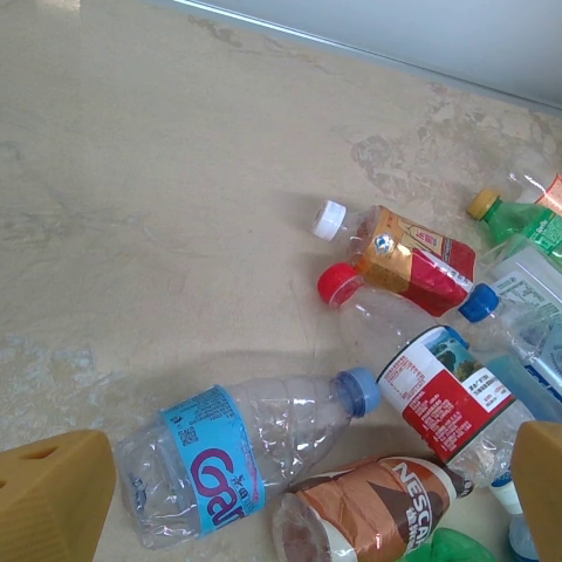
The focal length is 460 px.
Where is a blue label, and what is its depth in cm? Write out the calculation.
Position in the image: (206, 424)
Endpoints: (194, 396), (236, 520)
Span in the image = √((236 - 194)² + (520 - 396)²) = 131 px
Real span ≈ 6.8 cm
Depth = focal length × real span / span in the image = 460 × 6.8 / 131 = 23.9 cm
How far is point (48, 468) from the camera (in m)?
0.074
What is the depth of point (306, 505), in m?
0.240
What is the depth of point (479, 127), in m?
0.563
